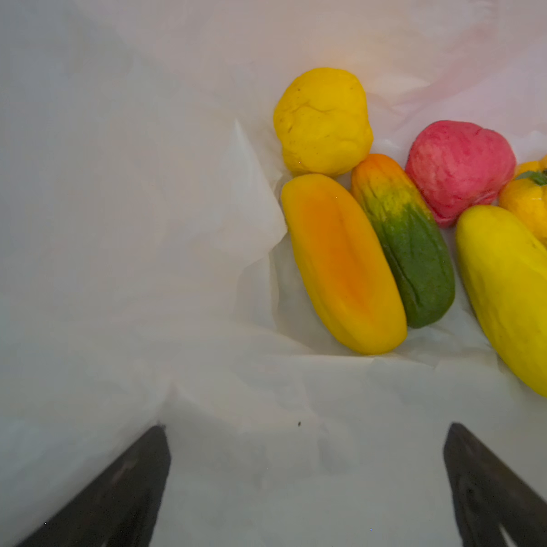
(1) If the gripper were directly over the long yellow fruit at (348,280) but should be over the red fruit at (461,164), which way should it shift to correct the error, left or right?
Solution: Right
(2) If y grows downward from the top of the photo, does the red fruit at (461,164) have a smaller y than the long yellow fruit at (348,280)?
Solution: Yes
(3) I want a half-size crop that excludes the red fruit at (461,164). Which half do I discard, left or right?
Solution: Right
